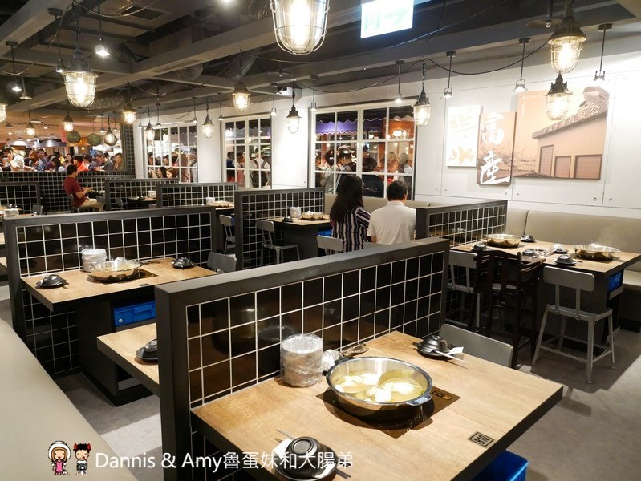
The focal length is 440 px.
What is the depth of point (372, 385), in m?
1.407
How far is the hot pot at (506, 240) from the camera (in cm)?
422.1
